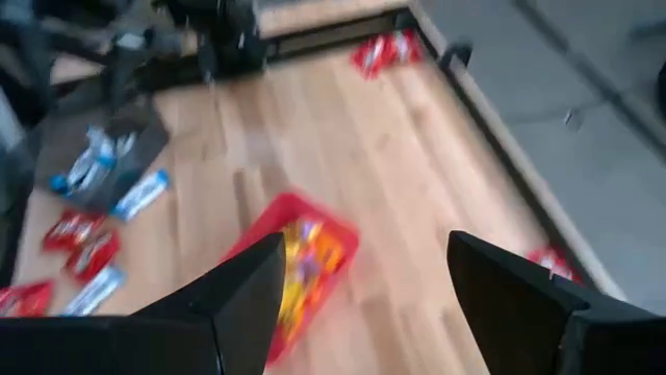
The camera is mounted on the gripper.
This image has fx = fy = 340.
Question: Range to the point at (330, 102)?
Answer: The depth is 609 millimeters.

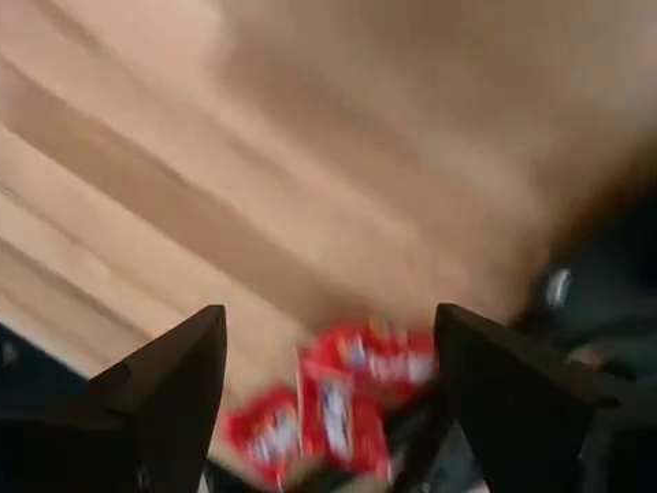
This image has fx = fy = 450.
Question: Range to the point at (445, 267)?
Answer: The depth is 239 millimeters.

